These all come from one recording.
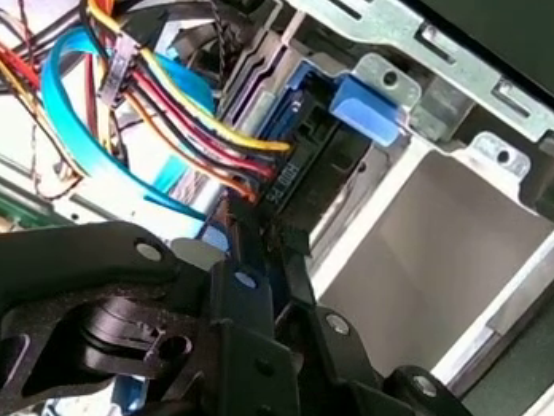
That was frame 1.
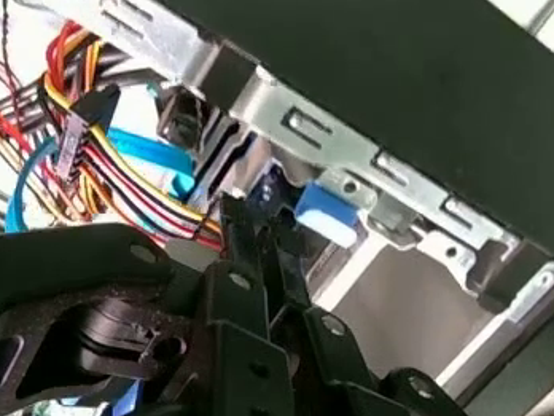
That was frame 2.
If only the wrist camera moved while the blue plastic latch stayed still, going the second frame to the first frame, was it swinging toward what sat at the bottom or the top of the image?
The bottom.
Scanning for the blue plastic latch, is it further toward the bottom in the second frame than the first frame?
Yes.
